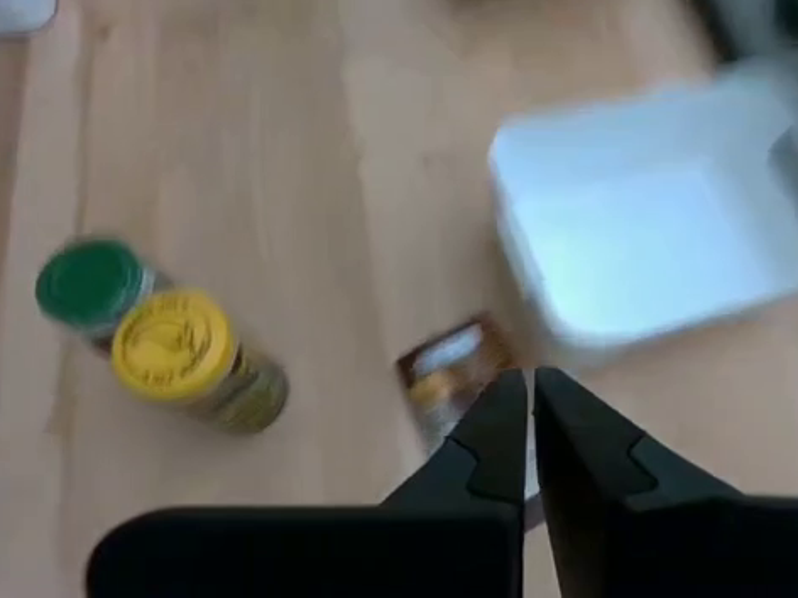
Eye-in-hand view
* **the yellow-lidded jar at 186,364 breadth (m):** 0.039
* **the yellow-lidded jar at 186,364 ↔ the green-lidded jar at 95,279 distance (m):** 0.061
